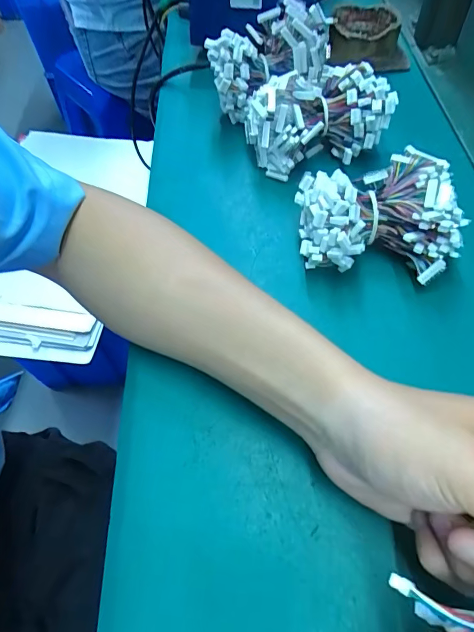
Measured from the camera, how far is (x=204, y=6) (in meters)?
0.555

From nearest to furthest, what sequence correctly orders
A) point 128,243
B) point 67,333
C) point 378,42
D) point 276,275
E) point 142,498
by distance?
point 142,498
point 128,243
point 276,275
point 378,42
point 67,333

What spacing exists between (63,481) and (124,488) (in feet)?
0.449

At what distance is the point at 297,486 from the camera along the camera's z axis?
234mm

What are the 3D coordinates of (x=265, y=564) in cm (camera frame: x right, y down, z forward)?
(1.6, 13.6, 21.4)

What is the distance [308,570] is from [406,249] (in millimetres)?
227

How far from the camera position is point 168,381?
0.895 ft

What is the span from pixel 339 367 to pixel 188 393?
4.40 inches

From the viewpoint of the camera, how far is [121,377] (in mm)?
1004

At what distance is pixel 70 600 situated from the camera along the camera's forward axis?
294mm

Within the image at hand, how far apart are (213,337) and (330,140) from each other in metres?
0.253

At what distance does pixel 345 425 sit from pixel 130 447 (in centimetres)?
14.2

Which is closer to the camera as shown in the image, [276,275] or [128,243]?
[128,243]

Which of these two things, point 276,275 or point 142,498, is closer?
point 142,498

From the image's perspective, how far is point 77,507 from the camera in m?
0.326

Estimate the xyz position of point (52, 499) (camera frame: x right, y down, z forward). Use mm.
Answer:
(-153, 152, 327)

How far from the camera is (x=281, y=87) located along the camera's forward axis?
0.360m

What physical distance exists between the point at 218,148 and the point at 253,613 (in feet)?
1.316

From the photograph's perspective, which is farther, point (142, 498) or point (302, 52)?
point (302, 52)

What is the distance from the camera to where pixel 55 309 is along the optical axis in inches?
28.83

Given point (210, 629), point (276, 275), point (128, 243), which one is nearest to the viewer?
point (210, 629)

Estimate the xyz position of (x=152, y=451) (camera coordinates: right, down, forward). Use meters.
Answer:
(-0.053, 0.086, 0.250)

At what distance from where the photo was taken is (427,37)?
0.454 m
